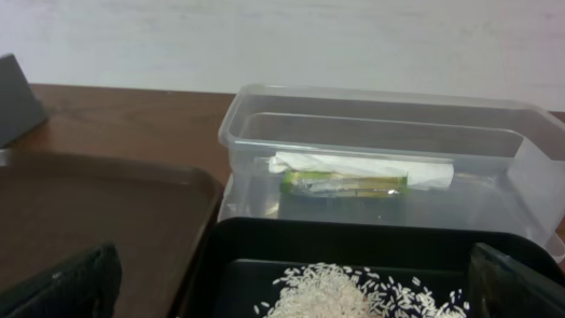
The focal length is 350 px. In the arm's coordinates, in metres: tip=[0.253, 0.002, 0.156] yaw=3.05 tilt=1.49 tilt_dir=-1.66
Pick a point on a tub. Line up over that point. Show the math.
Tub: at (399, 168)
Going straight down, the gripper lands: below the image
Gap right in the image ≈ 0.114 m
Gap up in the image ≈ 0.242 m
Image right, in the arm's axes = (cos(yaw), sin(yaw)) = (cos(3.05), sin(3.05)) = (-0.996, 0.091)
Image up, in the arm's axes = (-sin(yaw), cos(yaw)) = (-0.091, -0.996)
Move = gap right · image right + gap up · image up = 0.114 · (-0.996, 0.091) + 0.242 · (-0.091, -0.996) = (-0.136, -0.231) m
Goal = tip + move = (0.253, 0.002) + (-0.136, -0.231) = (0.117, -0.229) m
Length of the move = √((-0.136)² + (-0.231)²) = 0.268 m
Already lined up (within 0.02 m)? 0.268 ≥ 0.02, so no
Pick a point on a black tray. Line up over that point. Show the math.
Black tray: at (228, 265)
Going straight down, the gripper lands: below the image
Gap right in the image ≈ -0.051 m
Gap up in the image ≈ 0.144 m
Image right, in the arm's axes = (cos(yaw), sin(yaw)) = (cos(3.05), sin(3.05)) = (-0.996, 0.091)
Image up, in the arm's axes = (-sin(yaw), cos(yaw)) = (-0.091, -0.996)
Move = gap right · image right + gap up · image up = -0.051 · (-0.996, 0.091) + 0.144 · (-0.091, -0.996) = (0.038, -0.148) m
Goal = tip + move = (0.253, 0.002) + (0.038, -0.148) = (0.291, -0.146) m
Length of the move = √(0.038² + (-0.148)²) = 0.153 m
Already lined up (within 0.02 m)? 0.153 ≥ 0.02, so no
